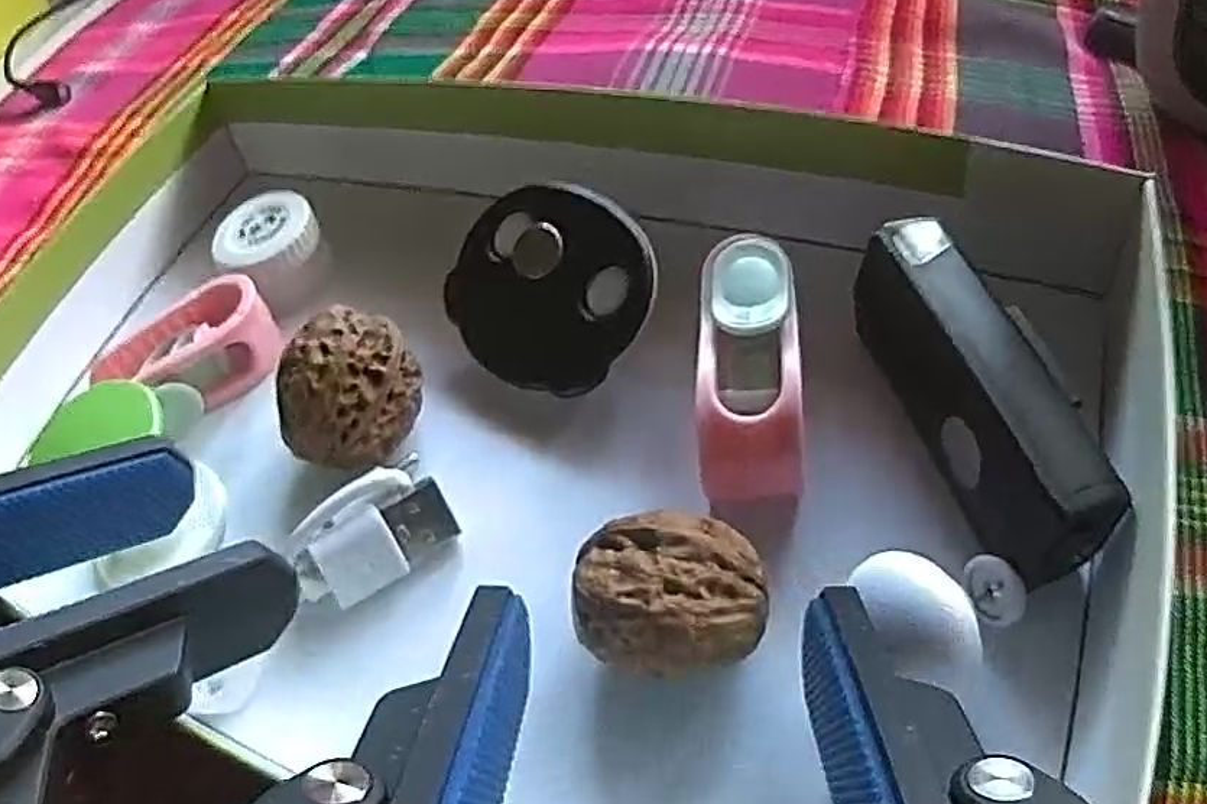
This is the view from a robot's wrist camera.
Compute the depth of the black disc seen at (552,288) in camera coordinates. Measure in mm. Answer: around 174 millimetres
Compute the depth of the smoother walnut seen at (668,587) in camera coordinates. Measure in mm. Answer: around 126 millimetres
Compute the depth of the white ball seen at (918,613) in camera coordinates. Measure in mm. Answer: around 124 millimetres
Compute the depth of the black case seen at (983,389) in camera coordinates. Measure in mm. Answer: around 135 millimetres
